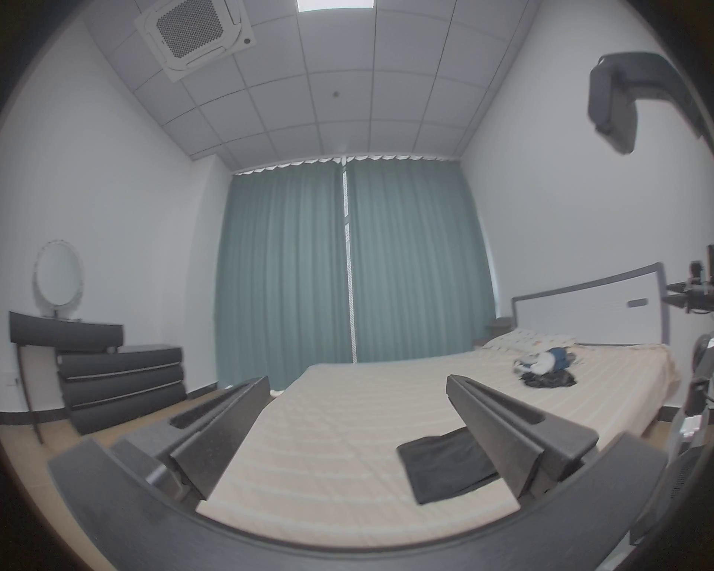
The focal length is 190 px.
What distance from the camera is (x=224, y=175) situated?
6.966 feet

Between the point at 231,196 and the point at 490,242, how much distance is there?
11.223 feet

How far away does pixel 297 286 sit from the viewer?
80.01 inches

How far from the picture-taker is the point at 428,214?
2.165 m

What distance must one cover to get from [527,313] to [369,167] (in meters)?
2.472

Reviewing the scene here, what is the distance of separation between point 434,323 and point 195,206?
2.995 m

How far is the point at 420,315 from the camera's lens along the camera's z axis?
1966 mm

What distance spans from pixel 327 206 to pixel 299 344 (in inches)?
63.05

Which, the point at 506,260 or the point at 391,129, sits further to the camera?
the point at 391,129

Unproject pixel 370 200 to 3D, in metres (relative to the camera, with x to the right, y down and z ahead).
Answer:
(0.168, -1.023, 2.202)

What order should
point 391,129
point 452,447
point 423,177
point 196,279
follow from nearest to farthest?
point 452,447
point 196,279
point 391,129
point 423,177

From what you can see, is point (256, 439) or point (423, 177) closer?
point (256, 439)

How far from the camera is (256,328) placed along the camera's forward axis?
6.431 feet

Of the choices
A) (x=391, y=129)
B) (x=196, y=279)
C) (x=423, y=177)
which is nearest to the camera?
(x=196, y=279)

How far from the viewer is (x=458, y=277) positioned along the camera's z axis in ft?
6.664

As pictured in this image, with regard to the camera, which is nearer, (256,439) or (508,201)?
(256,439)

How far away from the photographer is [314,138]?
1.981 m

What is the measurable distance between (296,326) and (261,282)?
64.7 cm

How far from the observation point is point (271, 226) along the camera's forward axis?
84.93 inches

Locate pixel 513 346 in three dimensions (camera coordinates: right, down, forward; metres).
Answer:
(1.236, 0.479, 1.213)

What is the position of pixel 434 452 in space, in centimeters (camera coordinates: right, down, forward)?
(19.8, 42.3, 37.2)

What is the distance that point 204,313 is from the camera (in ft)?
5.904

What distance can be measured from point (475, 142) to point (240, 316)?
11.723ft
